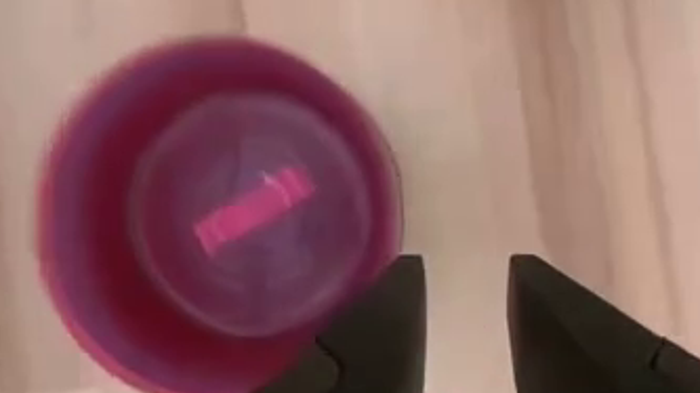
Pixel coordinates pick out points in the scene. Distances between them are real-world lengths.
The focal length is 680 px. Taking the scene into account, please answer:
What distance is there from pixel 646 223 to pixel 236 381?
175mm

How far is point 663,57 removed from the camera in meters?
0.276

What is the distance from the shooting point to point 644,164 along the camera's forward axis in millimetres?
278

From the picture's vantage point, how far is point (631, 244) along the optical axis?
0.917 ft

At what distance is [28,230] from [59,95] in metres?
0.062

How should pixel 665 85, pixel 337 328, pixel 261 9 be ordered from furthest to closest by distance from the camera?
pixel 261 9, pixel 665 85, pixel 337 328

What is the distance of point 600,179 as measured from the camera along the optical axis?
281mm

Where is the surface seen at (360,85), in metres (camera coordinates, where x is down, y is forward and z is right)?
(-0.049, 0.297, 0.005)

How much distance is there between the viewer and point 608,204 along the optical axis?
0.921 feet

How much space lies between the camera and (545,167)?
0.934ft

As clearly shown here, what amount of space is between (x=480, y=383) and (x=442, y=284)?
45 millimetres

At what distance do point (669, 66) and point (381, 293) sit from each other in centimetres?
23.6

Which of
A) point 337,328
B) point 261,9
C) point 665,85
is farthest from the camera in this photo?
point 261,9

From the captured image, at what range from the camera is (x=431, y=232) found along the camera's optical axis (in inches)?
11.52

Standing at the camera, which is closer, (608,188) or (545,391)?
(545,391)

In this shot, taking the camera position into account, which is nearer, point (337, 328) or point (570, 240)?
point (337, 328)

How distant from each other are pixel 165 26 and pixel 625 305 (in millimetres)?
235

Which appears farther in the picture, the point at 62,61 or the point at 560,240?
the point at 62,61

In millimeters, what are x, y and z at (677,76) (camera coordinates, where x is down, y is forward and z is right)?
(-51, 275, 139)

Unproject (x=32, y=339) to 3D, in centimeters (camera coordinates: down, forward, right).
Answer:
(6.4, 32.4, -14.2)

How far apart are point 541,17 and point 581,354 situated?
0.235 metres

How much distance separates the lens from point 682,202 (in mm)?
276

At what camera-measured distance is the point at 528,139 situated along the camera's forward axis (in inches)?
11.24
